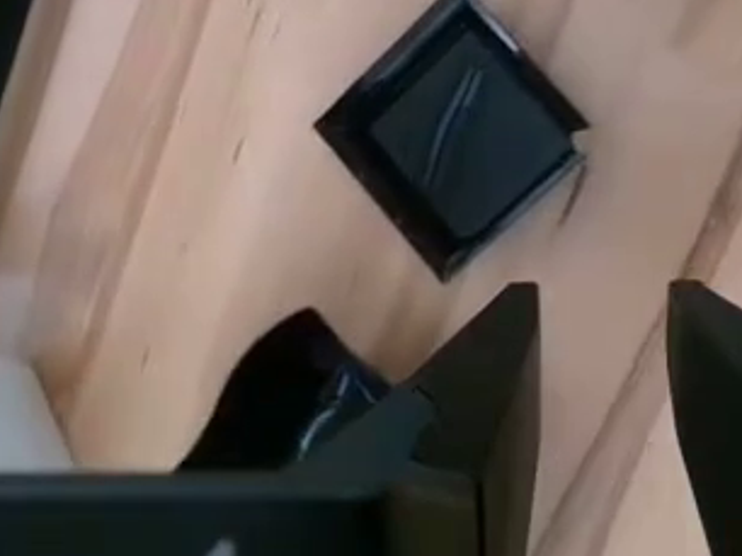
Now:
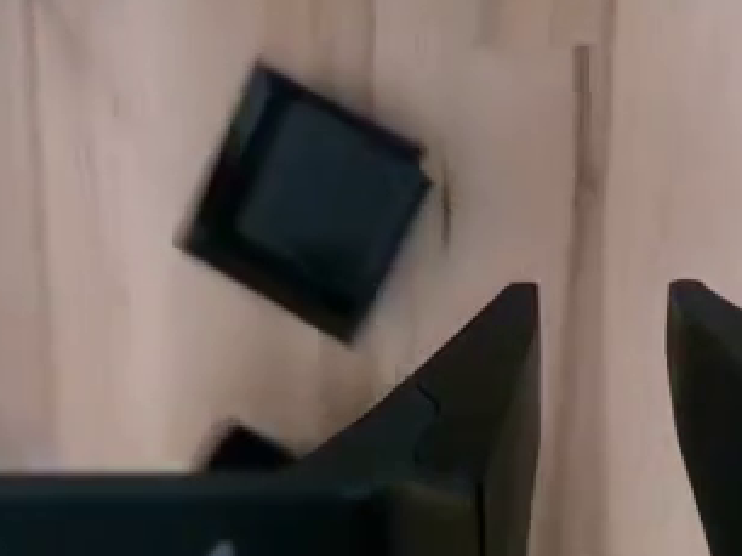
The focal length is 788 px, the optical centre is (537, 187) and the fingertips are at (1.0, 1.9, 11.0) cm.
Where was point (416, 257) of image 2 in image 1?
[531, 222]
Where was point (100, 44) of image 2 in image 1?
out of view
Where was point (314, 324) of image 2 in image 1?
[414, 245]
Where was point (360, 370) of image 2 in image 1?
[438, 306]
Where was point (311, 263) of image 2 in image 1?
[429, 189]
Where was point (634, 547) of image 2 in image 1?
out of view
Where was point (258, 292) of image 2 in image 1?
[370, 196]
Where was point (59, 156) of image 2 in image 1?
[229, 0]
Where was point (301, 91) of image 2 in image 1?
[483, 24]
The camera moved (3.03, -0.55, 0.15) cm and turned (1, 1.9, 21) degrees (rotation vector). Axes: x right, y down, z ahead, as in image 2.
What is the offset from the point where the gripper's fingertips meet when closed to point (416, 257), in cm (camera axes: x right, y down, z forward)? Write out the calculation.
Match in image 1: (531, 222)
Lens distortion: small
With the camera's turn undone = (531, 222) rotated by (-1, -1.9, -21) degrees = (521, 240)
Disparity in x = 521 - 416 = 105 px
Pixels from centre = 521 - 537 = -16 px
Depth = (focal length * move right - pixels from centre * move ahead) / disparity = (788 * 3.03 - (-16) * 0.15) / 105 = (2387.64 - (-2.4)) / 105 = 2390.04 / 105 = 22.8 cm
Right of the camera = (x - centre x) * depth / focal length = (416 - 537) * 22.8 / 788 = -3.5 cm
Down from the camera = (y - centre y) * depth / focal length = (257 - 187) * 22.8 / 788 = 2.0 cm
Offset = (right, down, depth) - fingertips = (-3.5, 2.0, 22.8) - (1.0, 1.9, 11.0) = (-4.5, 0.1, 11.8) cm
Would the fingertips close on that exact spot? no
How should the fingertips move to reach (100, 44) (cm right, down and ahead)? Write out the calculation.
Match in image 1: out of view, so can't triangulate
Estimated depth: about 24.3 cm
Right of the camera = (x - centre x) * depth / focal length = (100 - 537) * 24.3 / 788 = -13.5 cm
Down from the camera = (y - centre y) * depth / focal length = (44 - 187) * 24.3 / 788 = -4.4 cm
Offset = (right, down, depth) - fingertips = (-13.5, -4.4, 24.3) - (1.0, 1.9, 11.0) = (-14.5, -6.3, 13.3) cm
Would the fingertips close on that exact spot? no
